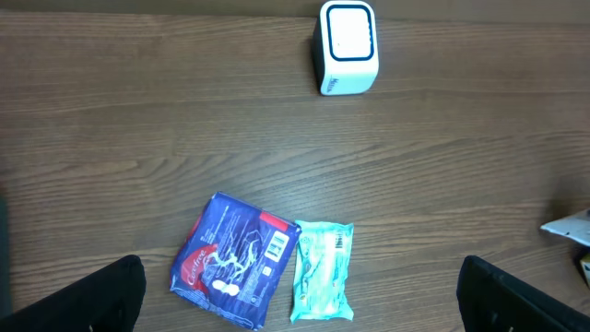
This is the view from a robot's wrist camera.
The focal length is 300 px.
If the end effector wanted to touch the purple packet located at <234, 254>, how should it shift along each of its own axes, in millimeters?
71 left, 169 down and 193 forward
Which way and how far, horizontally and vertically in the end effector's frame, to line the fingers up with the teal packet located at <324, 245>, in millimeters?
38 right and 198 down
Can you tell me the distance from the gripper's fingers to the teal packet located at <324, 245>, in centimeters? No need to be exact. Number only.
32
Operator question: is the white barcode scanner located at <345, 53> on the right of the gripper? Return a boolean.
true
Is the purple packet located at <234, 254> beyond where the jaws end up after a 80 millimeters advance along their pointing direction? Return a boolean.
true
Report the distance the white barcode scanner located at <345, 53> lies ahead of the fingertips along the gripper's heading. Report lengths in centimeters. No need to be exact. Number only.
41
